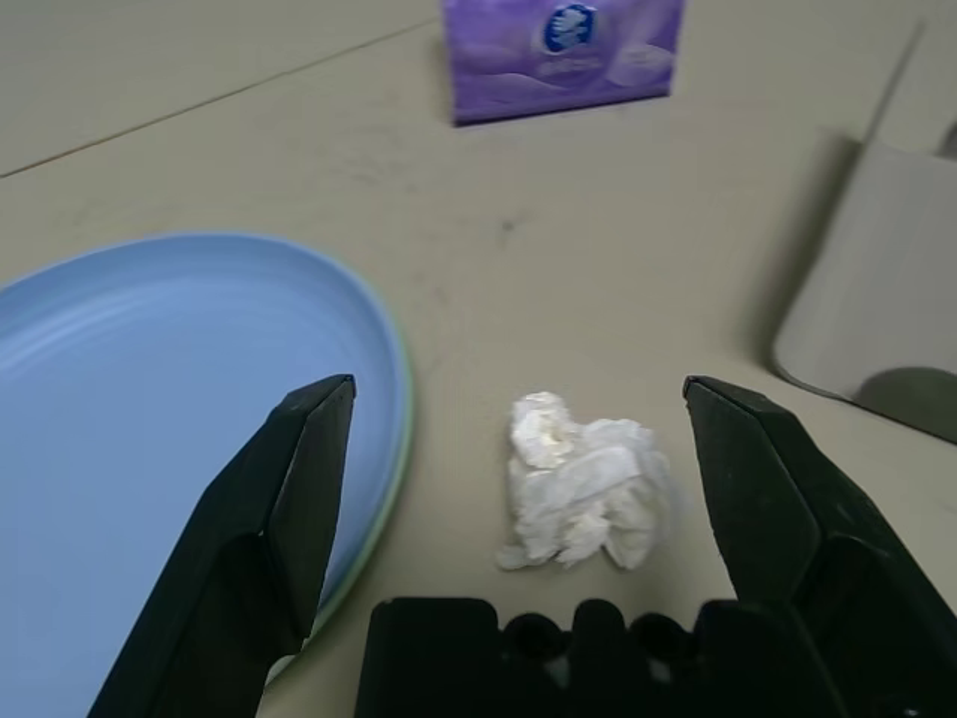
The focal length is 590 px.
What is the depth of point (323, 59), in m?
0.395
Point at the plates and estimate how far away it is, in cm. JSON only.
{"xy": [150, 391], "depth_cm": 21.1}
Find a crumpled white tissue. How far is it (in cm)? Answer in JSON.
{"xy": [582, 482], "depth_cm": 15.5}
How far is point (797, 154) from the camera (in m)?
0.270
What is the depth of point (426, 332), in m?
0.226
